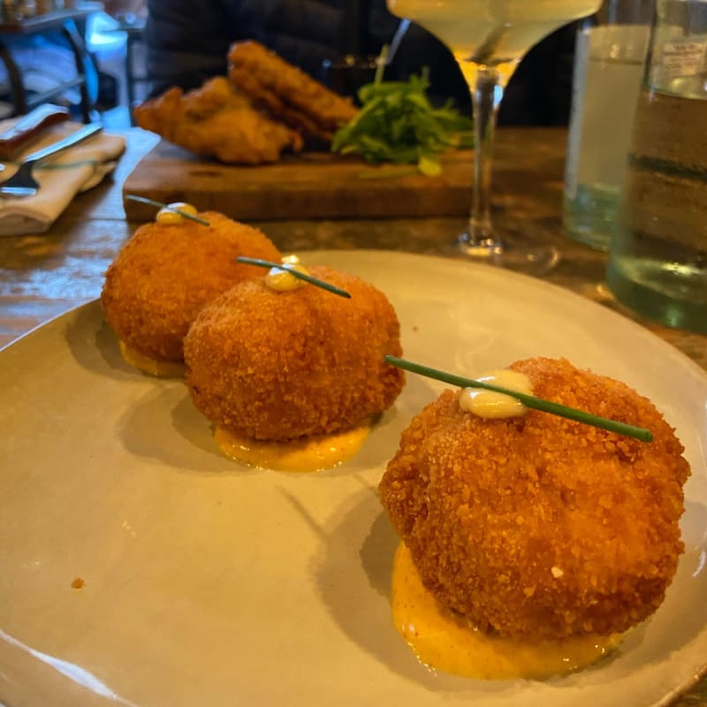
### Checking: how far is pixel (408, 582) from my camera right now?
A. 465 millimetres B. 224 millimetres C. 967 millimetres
B

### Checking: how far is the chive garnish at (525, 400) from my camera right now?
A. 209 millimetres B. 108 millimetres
A

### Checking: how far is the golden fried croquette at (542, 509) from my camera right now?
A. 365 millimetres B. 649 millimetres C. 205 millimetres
C

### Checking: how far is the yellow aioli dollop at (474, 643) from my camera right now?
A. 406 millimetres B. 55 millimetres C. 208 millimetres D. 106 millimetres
C

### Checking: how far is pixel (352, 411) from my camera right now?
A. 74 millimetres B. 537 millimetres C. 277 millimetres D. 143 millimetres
C

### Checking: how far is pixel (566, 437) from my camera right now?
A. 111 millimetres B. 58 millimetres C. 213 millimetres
C

